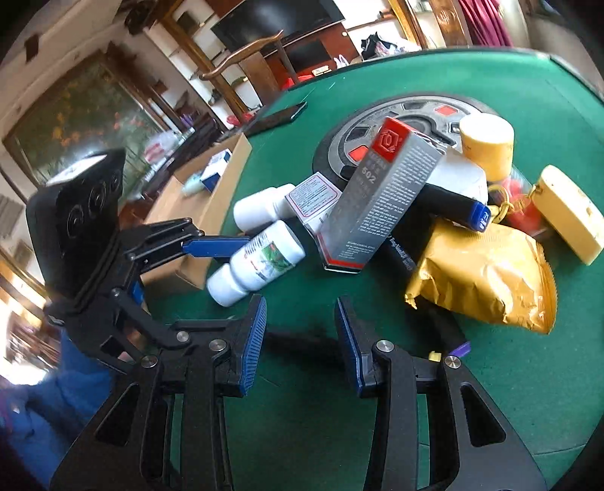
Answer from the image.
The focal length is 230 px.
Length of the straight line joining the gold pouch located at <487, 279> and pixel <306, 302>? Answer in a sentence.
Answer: In the real scene, the gold pouch located at <487, 279> and pixel <306, 302> are separated by 11.1 centimeters, point to point.
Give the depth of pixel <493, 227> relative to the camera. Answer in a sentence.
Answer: From the lens, pixel <493, 227> is about 8.2 centimeters away.
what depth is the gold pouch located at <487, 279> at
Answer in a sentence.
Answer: The gold pouch located at <487, 279> is at a depth of 6.7 centimeters.
